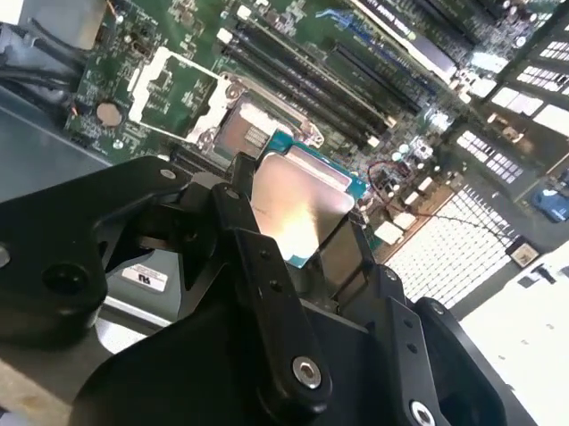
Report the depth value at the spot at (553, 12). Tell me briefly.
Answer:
26.2 centimeters or so.
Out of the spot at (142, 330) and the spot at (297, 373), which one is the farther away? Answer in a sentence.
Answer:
That would be the spot at (142, 330).
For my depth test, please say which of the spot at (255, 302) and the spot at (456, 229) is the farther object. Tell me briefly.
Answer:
Farther: the spot at (456, 229)
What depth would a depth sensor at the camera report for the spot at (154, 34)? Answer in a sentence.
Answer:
That's 26.6 centimeters.
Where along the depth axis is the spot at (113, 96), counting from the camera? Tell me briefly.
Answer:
Somewhere near 29.0 centimeters.
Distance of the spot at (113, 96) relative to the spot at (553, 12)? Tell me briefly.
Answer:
Around 34.8 centimeters, point to point.
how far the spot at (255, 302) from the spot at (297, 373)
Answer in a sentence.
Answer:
They're about 1.7 centimeters apart.
